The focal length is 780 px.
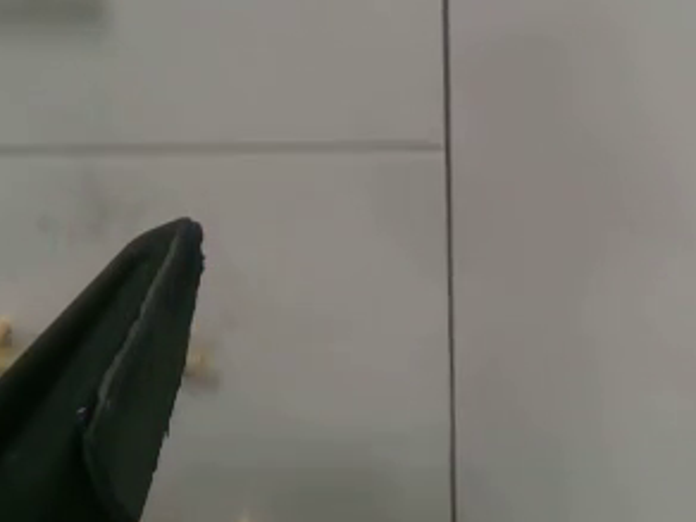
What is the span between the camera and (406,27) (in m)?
0.324

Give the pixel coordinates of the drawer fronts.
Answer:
(67, 53)

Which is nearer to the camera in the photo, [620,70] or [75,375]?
[75,375]

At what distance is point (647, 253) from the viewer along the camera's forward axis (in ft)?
1.329

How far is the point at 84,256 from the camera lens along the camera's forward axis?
0.427 meters

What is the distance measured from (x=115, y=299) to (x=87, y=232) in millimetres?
330

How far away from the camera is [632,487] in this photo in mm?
569

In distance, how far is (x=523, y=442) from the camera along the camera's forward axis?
0.532 meters

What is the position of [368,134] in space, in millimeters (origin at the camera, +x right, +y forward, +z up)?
(10, 361, 58)

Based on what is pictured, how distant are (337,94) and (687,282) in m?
0.224

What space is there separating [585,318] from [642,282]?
41 mm

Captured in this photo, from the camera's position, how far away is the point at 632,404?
49.8 centimetres

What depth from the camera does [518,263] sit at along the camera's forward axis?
16.31 inches

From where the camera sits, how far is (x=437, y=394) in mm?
498

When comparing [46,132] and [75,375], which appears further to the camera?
[46,132]

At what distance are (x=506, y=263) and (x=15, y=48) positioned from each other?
0.823 feet

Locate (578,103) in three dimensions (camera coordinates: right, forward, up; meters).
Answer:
(0.104, 0.343, 0.072)
